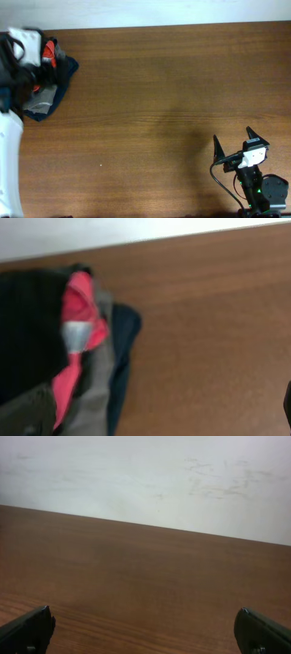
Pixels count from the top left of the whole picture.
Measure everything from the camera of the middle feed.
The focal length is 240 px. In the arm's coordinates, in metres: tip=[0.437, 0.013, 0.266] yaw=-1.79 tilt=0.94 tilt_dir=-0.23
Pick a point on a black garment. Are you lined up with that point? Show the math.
Black garment: pixel (3, 331)
Where the gripper would land if it went straight down: (166, 424)
Offset right in the image ≈ -0.168 m
Offset up in the image ≈ 0.076 m
Image right, in the arm's axes = (cos(yaw), sin(yaw)) = (cos(-1.79), sin(-1.79)) = (-0.217, -0.976)
Image up, in the arm's axes = (-sin(yaw), cos(yaw)) = (0.976, -0.217)
Move = offset right × image right + offset up × image up = -0.168 × (-0.217, -0.976) + 0.076 × (0.976, -0.217) = (0.111, 0.147) m
Goal = tip + move = (0.437, 0.013) + (0.111, 0.147) = (0.548, 0.160) m
Length of the move = √(0.111² + 0.147²) = 0.184 m
Lined up (within 0.02 m)? 0.184 ≥ 0.02, so no
